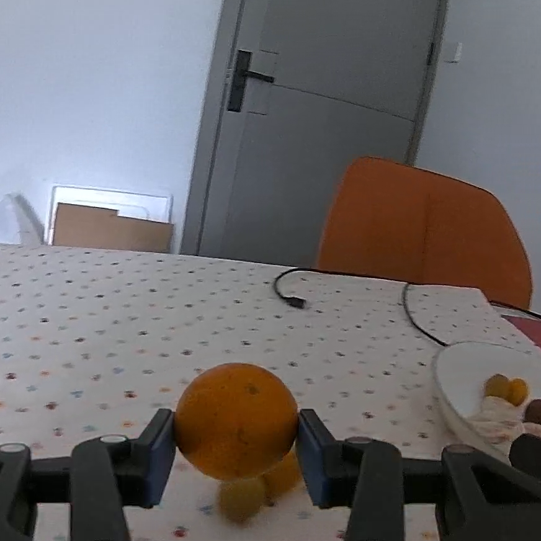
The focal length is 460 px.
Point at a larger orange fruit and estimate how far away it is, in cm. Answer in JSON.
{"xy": [234, 415], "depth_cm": 13.2}
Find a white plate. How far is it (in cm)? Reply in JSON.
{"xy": [461, 370], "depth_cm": 38.0}
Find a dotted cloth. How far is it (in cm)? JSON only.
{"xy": [51, 350], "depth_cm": 34.2}
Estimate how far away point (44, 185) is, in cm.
160.7
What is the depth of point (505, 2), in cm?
111.8
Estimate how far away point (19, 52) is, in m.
1.36
